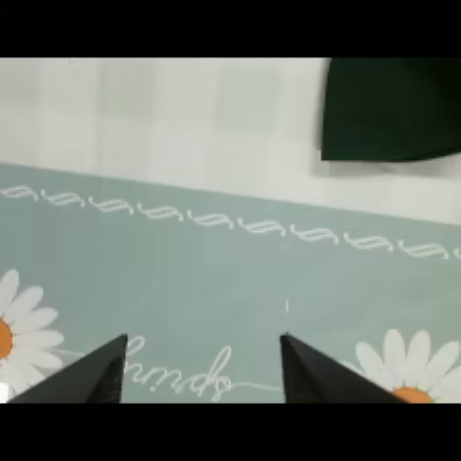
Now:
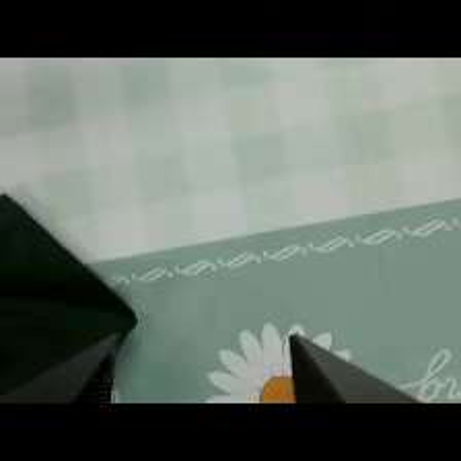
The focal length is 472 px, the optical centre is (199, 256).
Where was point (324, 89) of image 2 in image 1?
out of view
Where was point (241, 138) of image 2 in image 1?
out of view
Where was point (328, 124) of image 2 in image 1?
out of view
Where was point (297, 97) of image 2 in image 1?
out of view
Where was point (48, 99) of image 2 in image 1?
out of view
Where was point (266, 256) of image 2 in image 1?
[454, 253]
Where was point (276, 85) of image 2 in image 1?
out of view
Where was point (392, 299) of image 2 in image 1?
out of view
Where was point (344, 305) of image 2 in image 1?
out of view
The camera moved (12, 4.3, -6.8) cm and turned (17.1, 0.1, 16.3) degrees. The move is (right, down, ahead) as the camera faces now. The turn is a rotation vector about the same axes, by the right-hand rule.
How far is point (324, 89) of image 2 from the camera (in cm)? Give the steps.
In image 1: out of view, so can't triangulate
Estimated depth ≈ 37.8 cm
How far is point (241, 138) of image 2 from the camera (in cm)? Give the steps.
In image 1: out of view, so can't triangulate
Estimated depth ≈ 38.3 cm
